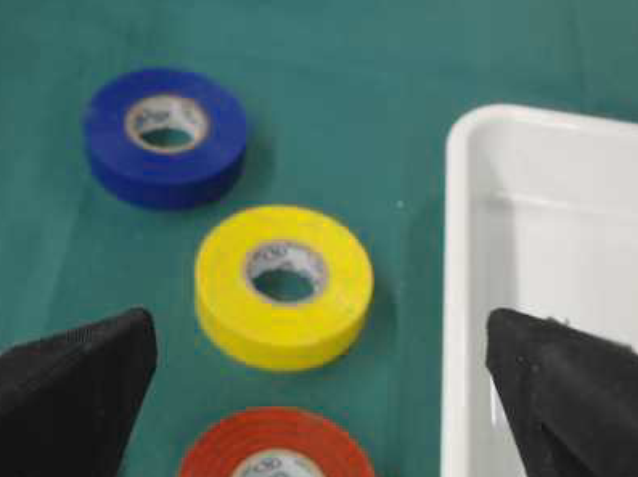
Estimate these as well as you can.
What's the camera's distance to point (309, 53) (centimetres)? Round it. 56 cm
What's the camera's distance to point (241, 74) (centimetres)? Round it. 54 cm
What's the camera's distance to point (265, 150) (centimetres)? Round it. 51 cm
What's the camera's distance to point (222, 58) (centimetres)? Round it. 55 cm
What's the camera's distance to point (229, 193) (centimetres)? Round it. 49 cm
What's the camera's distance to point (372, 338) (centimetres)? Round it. 44 cm
